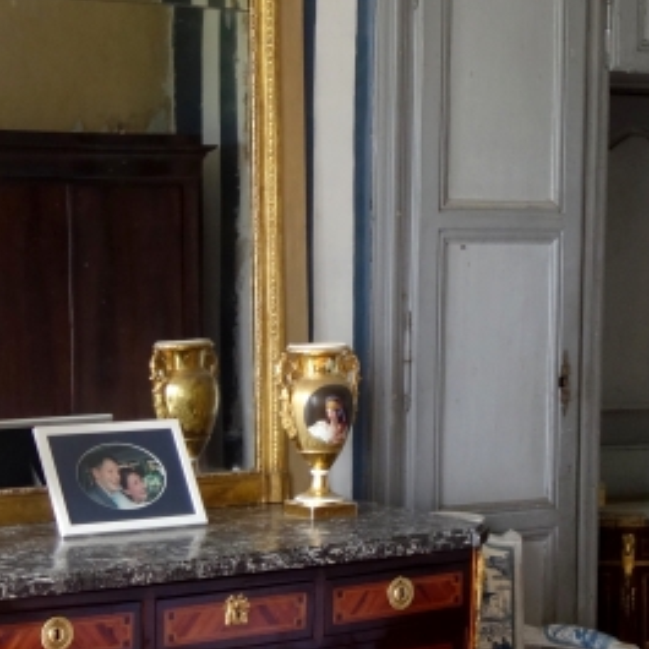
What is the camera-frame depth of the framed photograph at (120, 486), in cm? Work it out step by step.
Edges: (44, 478), (197, 478)
Real span parallel to the image plane ≈ 32.9 cm
Span in the image = 197 - 44 = 153 px
Focal length ≈ 1910 px
Depth = focal length · real span / span in the image = 1910 · 32.9 / 153 = 410.7 cm
